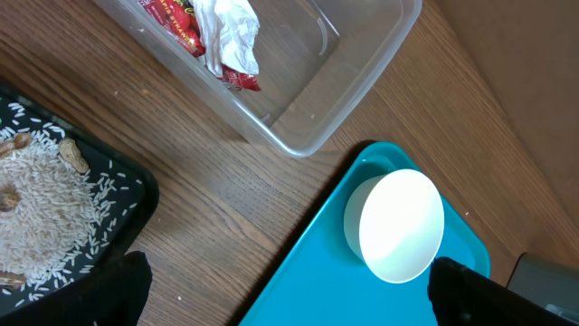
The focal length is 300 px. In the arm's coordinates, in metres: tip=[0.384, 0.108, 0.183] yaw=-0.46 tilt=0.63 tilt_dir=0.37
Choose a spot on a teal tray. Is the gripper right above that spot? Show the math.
Teal tray: at (322, 291)
Going straight down, the gripper lands at: (197, 198)
Offset right in the picture: about 0.133 m
Offset up in the picture: about -0.109 m
Picture right, in the arm's axes = (cos(yaw), sin(yaw)) = (cos(-0.46), sin(-0.46)) = (0.896, -0.444)
Picture up, in the arm's axes = (-sin(yaw), cos(yaw)) = (0.444, 0.896)
Move = offset right * picture right + offset up * picture up = 0.133 * (0.896, -0.444) + (-0.109) * (0.444, 0.896) = (0.071, -0.157) m
Target = tip + move = (0.384, 0.108) + (0.071, -0.157) = (0.455, -0.049) m
Length of the move = sqrt(0.071^2 + (-0.157)^2) = 0.172 m
Lined up (within 0.02 m)? 0.172 >= 0.02, so no
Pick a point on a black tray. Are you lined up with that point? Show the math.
Black tray: at (141, 194)
Going straight down, the gripper lands at: (197, 198)
Offset right in the picture: about -0.046 m
Offset up in the picture: about 0.006 m
Picture right, in the arm's axes = (cos(yaw), sin(yaw)) = (cos(-0.46), sin(-0.46)) = (0.896, -0.444)
Picture up, in the arm's axes = (-sin(yaw), cos(yaw)) = (0.444, 0.896)
Move = offset right * picture right + offset up * picture up = -0.046 * (0.896, -0.444) + 0.006 * (0.444, 0.896) = (-0.039, 0.026) m
Target = tip + move = (0.384, 0.108) + (-0.039, 0.026) = (0.345, 0.134) m
Length of the move = sqrt((-0.039)^2 + 0.026^2) = 0.047 m
Lined up (within 0.02 m)? 0.047 >= 0.02, so no
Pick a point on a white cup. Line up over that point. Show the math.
White cup: at (394, 211)
Going straight down, the gripper lands at: (197, 198)
Offset right in the picture: about 0.220 m
Offset up in the picture: about -0.024 m
Picture right, in the arm's axes = (cos(yaw), sin(yaw)) = (cos(-0.46), sin(-0.46)) = (0.896, -0.444)
Picture up, in the arm's axes = (-sin(yaw), cos(yaw)) = (0.444, 0.896)
Move = offset right * picture right + offset up * picture up = 0.220 * (0.896, -0.444) + (-0.024) * (0.444, 0.896) = (0.186, -0.119) m
Target = tip + move = (0.384, 0.108) + (0.186, -0.119) = (0.570, -0.011) m
Length of the move = sqrt(0.186^2 + (-0.119)^2) = 0.221 m
Lined up already (within 0.02 m)? 0.221 >= 0.02, so no
